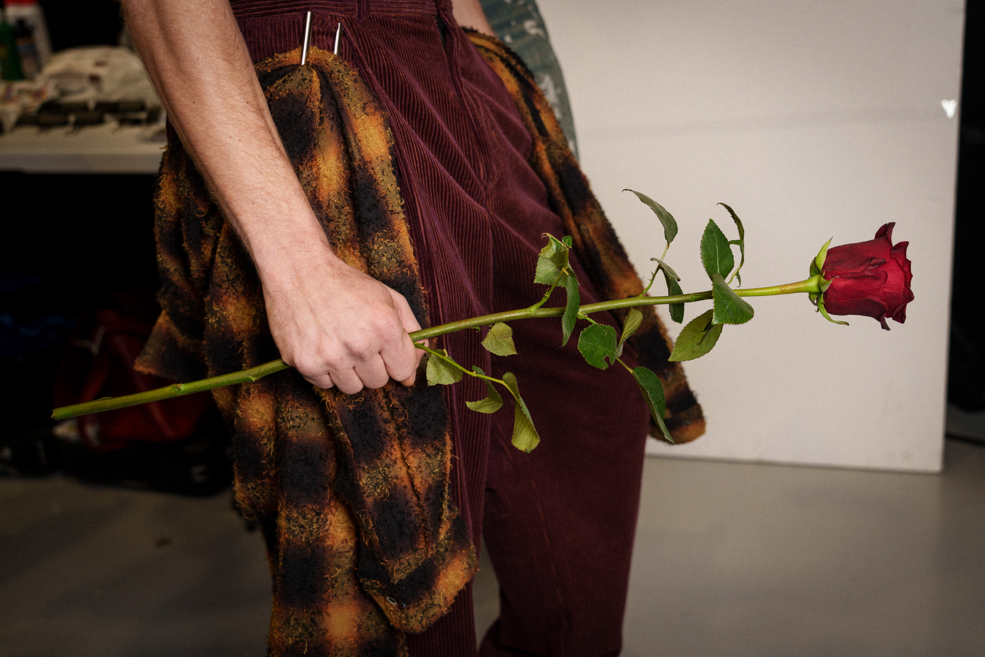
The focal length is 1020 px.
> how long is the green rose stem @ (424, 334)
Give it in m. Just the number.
0.512
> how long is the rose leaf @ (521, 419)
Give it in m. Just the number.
0.051
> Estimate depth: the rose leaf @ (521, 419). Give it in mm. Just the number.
649
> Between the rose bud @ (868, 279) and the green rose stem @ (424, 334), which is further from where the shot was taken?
green rose stem
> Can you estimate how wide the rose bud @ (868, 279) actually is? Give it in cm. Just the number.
5.6
